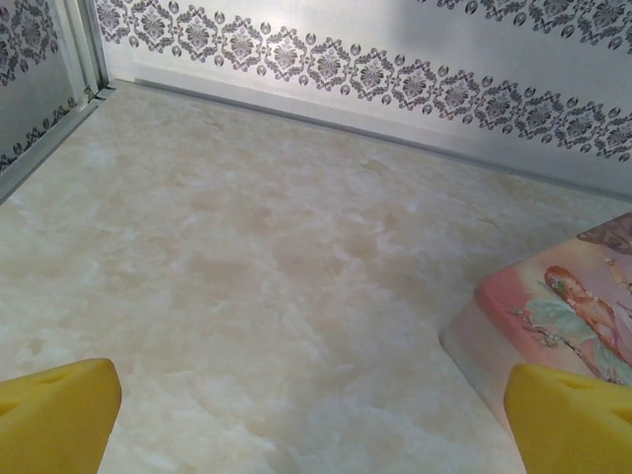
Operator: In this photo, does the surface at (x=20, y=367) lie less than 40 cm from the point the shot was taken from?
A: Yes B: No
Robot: A
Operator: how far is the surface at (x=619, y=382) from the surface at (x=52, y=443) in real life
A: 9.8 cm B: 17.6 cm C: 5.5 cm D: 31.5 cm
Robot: D
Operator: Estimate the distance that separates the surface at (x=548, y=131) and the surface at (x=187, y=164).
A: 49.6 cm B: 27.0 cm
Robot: A
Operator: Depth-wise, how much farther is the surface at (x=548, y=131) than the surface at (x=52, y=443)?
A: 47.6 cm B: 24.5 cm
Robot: A
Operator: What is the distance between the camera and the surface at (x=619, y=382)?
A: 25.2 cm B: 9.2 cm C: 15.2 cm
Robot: A
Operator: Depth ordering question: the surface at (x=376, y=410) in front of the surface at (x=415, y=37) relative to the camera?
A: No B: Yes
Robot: B
